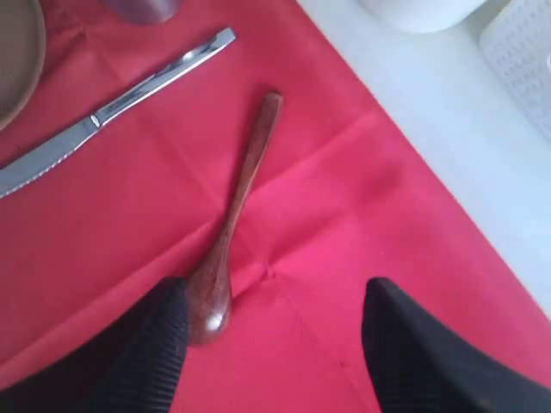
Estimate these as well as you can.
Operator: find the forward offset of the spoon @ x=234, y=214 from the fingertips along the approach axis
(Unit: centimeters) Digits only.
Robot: 15.7
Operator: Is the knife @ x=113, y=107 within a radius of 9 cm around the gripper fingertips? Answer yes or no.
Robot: No
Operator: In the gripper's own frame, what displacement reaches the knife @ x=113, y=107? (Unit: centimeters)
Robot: left: 10.6, then up: 2.6, then forward: 18.7
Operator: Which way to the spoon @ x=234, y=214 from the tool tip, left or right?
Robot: left
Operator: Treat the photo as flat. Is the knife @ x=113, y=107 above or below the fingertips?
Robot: Above
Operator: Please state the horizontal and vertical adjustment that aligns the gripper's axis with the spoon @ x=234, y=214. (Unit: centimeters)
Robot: left: 2.5, then down: 4.0
